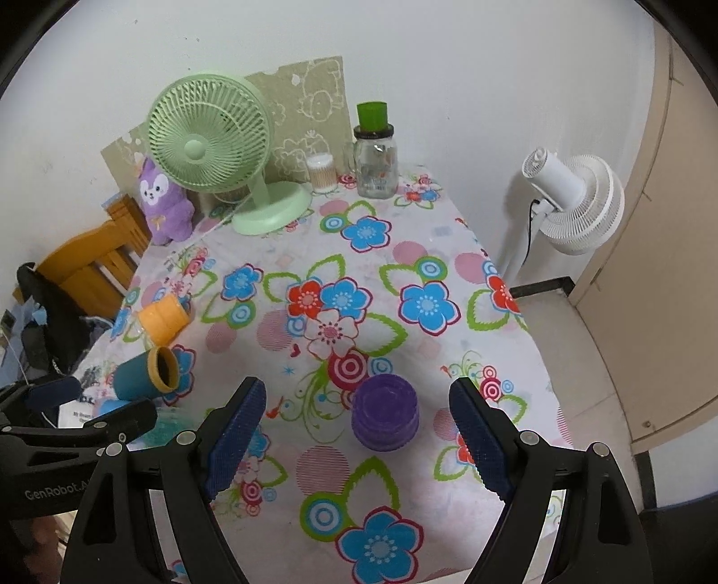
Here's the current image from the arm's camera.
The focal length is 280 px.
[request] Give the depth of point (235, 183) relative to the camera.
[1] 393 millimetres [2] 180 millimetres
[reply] [1] 393 millimetres
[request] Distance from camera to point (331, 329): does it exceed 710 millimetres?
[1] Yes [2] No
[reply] [2] No
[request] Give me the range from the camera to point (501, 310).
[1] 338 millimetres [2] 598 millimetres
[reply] [1] 338 millimetres
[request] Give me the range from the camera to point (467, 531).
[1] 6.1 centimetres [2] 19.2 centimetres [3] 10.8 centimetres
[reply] [2] 19.2 centimetres
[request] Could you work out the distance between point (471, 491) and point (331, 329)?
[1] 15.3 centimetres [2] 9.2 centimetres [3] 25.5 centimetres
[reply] [3] 25.5 centimetres
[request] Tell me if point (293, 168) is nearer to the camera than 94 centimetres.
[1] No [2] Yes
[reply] [2] Yes
